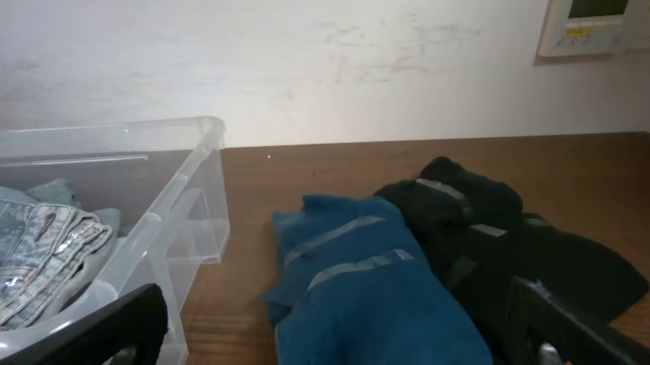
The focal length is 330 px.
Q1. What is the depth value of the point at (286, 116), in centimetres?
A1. 60.5 centimetres

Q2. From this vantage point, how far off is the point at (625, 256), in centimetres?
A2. 33.8 centimetres

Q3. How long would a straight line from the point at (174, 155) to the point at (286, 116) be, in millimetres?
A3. 261 millimetres

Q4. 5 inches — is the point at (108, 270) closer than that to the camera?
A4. no

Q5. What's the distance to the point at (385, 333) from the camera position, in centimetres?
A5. 18.7 centimetres

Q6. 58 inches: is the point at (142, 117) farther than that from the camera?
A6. no

